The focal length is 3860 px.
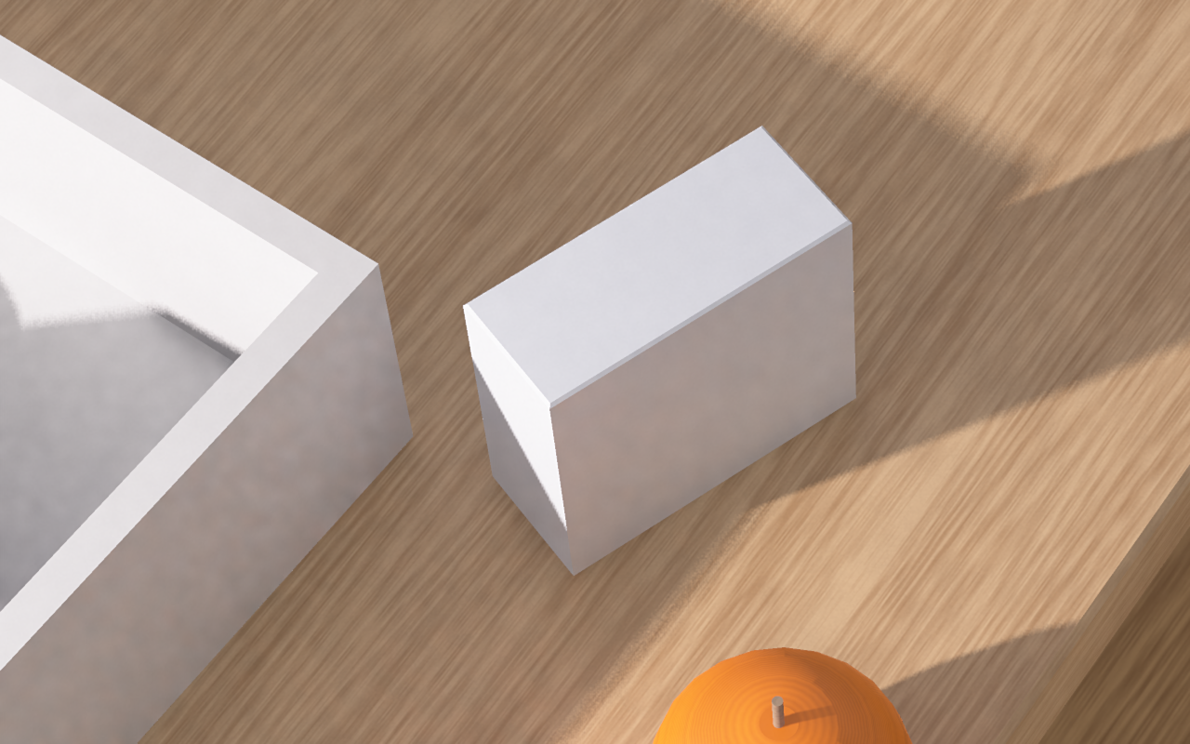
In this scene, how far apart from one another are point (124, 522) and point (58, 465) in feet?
0.328

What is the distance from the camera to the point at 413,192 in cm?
100.2

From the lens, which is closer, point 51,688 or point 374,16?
point 51,688

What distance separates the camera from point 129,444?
0.961 meters

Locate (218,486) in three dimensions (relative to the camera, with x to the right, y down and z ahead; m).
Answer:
(-0.086, 0.026, 0.887)

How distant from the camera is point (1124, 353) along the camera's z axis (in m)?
0.960

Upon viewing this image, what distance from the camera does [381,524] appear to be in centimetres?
94.7

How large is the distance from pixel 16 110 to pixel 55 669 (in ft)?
0.503

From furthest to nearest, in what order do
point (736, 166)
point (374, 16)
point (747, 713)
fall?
point (374, 16) > point (736, 166) > point (747, 713)

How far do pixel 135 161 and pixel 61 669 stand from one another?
128 millimetres

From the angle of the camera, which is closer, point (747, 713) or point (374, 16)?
point (747, 713)

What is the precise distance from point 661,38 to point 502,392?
0.524 feet

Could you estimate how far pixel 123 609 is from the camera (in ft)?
2.881

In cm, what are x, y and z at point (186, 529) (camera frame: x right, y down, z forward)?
(-9.4, 3.6, 88.4)

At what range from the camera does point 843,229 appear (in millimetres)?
894

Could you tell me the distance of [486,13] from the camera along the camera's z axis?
3.389 feet

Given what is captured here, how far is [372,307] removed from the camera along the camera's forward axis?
0.906 m
